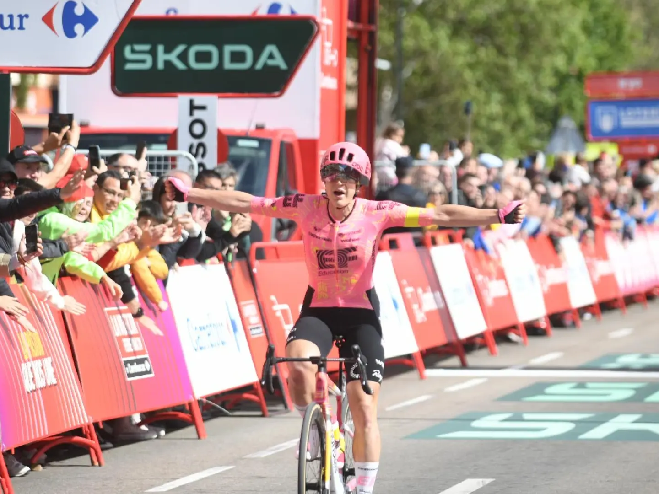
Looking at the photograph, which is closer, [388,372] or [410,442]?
[410,442]

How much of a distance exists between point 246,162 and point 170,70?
132 cm

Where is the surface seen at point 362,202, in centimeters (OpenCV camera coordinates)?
(18, -24, 860)

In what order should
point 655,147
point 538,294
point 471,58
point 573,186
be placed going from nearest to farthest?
point 538,294
point 573,186
point 655,147
point 471,58

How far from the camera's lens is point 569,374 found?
52.1 ft

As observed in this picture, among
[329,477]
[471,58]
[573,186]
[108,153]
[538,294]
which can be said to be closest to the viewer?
[329,477]

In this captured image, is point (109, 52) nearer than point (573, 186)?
Yes

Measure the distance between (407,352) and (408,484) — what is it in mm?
6213

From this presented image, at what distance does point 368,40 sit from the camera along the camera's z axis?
749 inches

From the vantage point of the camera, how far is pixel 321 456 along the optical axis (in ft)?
25.7

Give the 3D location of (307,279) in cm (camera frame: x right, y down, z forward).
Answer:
(-20, 30, 1498)

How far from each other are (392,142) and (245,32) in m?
4.91

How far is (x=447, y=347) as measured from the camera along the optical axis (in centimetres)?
1821

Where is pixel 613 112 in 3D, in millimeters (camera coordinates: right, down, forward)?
(7572, -3594, 42699)

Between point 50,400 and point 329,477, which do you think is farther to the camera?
point 50,400

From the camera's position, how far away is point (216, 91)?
51.3 feet

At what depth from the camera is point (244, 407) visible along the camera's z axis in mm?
14005

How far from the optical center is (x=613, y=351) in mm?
18259

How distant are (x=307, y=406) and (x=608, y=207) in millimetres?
18002

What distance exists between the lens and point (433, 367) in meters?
17.0

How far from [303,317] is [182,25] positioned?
7901 mm

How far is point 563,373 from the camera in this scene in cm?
1603

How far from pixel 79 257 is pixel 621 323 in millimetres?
12877
